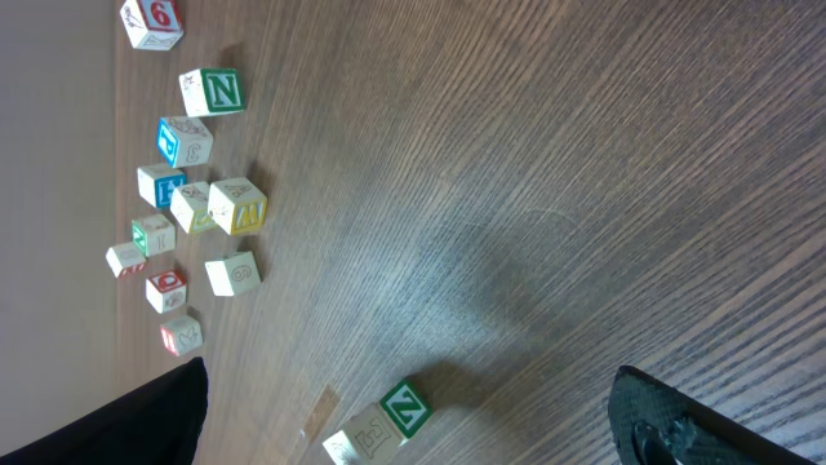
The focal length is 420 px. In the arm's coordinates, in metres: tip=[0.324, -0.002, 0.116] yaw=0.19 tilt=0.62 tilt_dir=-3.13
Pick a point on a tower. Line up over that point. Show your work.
Tower: at (386, 423)
Spot straight below the gripper: (569, 236)
Offset right in the picture ≈ -0.085 m
Offset up in the picture ≈ -0.131 m
Picture right, in the arm's axes = (cos(yaw), sin(yaw)) = (cos(0.19), sin(0.19)) = (0.982, 0.189)
Picture up, in the arm's axes = (-sin(yaw), cos(yaw)) = (-0.189, 0.982)
Move = offset right × picture right + offset up × picture up = -0.085 × (0.982, 0.189) + (-0.131) × (-0.189, 0.982) = (-0.059, -0.145) m
Goal = tip + move = (0.324, -0.002) + (-0.059, -0.145) = (0.265, -0.147) m
Distance to move = √((-0.059)² + (-0.145)²) = 0.157 m
Lined up before moving (within 0.02 m)? 0.157 ≥ 0.02, so no
